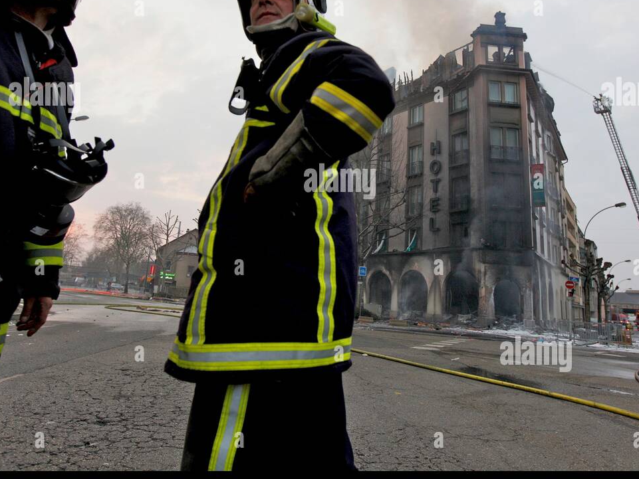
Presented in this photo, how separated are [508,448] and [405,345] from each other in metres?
8.25

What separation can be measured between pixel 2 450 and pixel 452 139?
31817 millimetres

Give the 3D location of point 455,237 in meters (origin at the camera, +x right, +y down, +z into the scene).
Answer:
(9.52, -0.20, 29.29)

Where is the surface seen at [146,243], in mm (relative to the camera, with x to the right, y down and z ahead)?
(-27674, 414, 70377)

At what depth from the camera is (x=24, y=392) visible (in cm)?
390

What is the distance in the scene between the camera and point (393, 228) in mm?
33137

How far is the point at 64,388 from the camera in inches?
162

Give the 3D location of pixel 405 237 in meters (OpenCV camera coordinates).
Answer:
(6.58, -0.23, 32.24)

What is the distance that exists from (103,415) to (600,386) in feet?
20.8

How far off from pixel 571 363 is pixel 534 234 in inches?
837

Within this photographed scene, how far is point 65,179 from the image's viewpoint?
1.58 meters

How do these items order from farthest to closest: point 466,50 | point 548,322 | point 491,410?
point 466,50, point 548,322, point 491,410

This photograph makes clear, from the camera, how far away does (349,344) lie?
1494 mm

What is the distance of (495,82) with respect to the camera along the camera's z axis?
2963 cm

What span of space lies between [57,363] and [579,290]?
2598 inches

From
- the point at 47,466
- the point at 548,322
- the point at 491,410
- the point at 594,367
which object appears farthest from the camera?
the point at 548,322

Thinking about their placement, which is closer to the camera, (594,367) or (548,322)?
(594,367)

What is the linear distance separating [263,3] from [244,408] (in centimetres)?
153

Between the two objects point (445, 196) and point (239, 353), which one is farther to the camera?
point (445, 196)

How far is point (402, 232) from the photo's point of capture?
31.5 metres

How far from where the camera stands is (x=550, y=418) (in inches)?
156

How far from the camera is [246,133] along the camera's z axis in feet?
4.97

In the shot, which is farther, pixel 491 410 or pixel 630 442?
pixel 491 410
